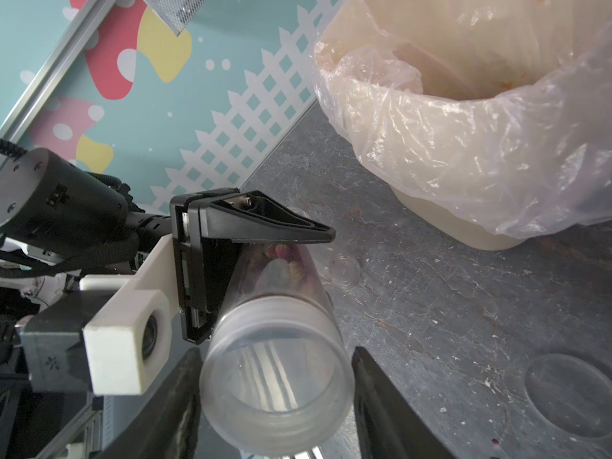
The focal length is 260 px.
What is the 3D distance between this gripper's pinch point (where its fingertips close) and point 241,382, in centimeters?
1.4

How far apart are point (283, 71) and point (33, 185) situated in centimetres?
63.2

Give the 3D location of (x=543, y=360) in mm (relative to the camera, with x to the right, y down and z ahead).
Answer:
(240, 124, 295)

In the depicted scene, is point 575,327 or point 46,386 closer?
point 46,386

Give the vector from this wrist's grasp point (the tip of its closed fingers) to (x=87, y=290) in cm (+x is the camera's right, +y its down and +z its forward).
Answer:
(-9.5, -2.1, 1.7)

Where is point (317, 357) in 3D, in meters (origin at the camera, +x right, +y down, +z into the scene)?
(0.003, 0.041, 0.090)

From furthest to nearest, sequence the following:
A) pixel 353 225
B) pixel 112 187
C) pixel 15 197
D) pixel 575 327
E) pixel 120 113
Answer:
pixel 120 113, pixel 353 225, pixel 575 327, pixel 112 187, pixel 15 197

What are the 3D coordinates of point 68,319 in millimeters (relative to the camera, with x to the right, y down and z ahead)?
(-92, 33, 90)

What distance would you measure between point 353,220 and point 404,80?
0.979ft

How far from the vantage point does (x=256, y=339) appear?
0.086m

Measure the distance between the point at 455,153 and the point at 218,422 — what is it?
0.174 meters

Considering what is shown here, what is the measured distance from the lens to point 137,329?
93 mm

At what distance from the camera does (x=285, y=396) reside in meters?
0.092

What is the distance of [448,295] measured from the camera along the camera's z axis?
1.167 ft

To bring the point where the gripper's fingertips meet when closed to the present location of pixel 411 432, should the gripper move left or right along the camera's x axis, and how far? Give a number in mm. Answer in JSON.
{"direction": "right", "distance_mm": 36}

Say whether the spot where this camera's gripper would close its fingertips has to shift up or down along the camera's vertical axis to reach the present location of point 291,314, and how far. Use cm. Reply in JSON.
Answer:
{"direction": "up", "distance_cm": 2.1}

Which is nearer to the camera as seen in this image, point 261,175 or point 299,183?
point 299,183

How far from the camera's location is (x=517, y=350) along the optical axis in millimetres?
306

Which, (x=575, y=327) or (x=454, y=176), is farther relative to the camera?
(x=575, y=327)

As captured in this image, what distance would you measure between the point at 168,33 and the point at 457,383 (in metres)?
0.712

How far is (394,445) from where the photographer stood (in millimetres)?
73

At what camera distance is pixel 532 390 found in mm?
291

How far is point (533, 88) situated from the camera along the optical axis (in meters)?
0.133

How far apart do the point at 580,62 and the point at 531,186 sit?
0.173 ft

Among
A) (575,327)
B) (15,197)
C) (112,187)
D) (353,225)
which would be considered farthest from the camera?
(353,225)

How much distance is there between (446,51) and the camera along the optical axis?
31.5 cm

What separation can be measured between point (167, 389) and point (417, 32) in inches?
14.30
